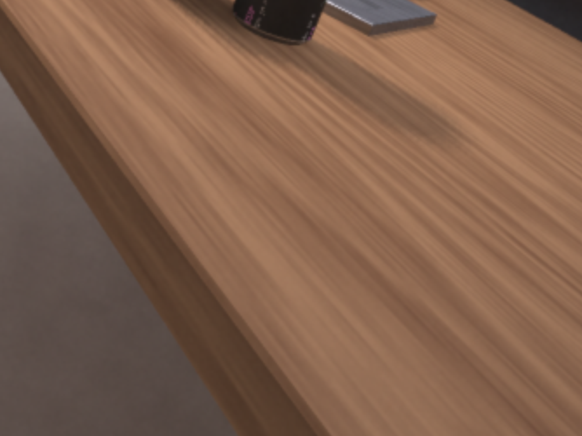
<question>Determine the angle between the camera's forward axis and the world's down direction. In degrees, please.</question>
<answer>~63°</answer>
